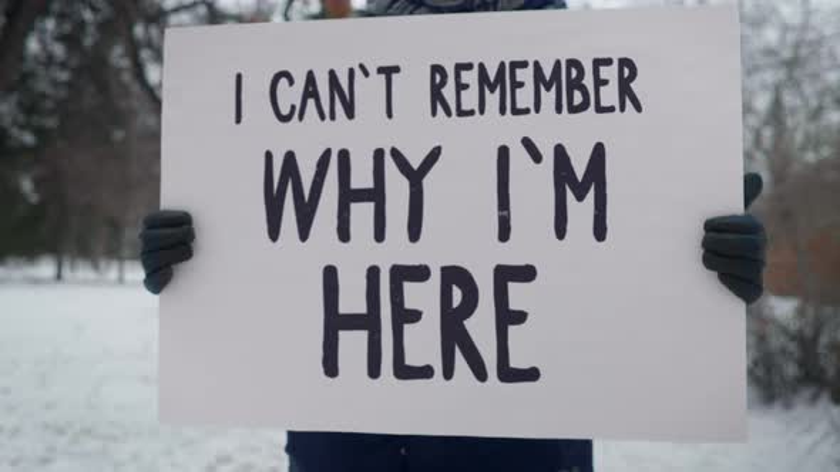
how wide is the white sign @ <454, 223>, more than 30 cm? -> Yes.
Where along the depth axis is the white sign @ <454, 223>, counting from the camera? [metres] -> About 0.859 m from the camera.
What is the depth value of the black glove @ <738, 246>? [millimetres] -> Approximately 805 mm.
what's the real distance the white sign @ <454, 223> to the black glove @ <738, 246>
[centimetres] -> It's about 28.5 cm.
